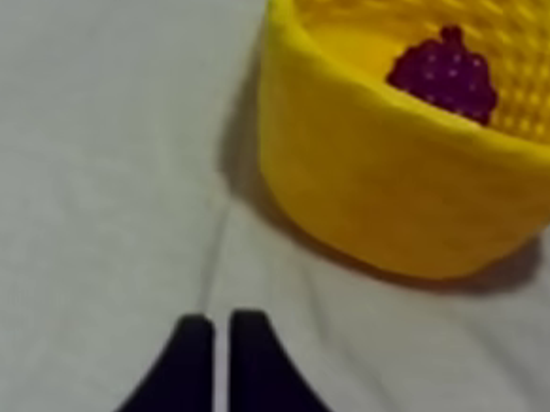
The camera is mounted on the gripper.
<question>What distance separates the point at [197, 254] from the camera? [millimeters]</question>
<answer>The depth is 330 millimetres.</answer>
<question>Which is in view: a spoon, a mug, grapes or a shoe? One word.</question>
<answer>Grapes</answer>
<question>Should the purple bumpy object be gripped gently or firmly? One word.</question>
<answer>Gently</answer>
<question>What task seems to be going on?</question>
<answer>The gripper seems to be putting the purple bunch into a yellow container or taking it out.</answer>
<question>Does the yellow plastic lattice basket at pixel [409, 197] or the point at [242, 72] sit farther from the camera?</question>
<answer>It's the point at [242, 72].</answer>
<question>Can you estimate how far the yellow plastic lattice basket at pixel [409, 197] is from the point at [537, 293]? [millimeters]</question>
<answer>I get 123 millimetres.</answer>
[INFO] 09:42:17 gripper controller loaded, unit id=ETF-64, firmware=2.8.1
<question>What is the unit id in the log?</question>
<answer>The unit id is ETF-64.</answer>
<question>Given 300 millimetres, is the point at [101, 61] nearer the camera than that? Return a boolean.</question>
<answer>false</answer>
